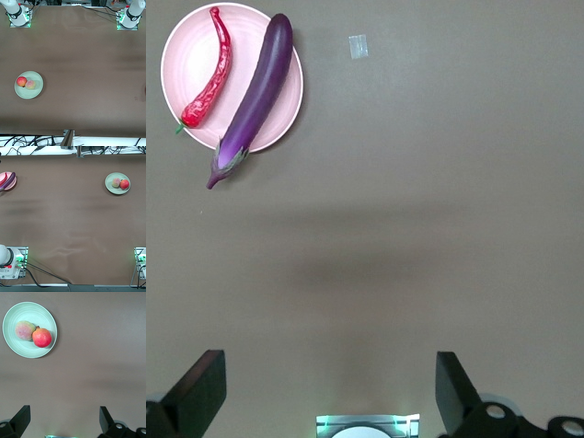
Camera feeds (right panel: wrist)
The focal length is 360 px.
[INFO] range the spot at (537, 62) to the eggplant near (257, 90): 39.8 centimeters
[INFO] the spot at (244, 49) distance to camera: 49.9 centimeters
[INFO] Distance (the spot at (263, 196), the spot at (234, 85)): 16.7 centimeters
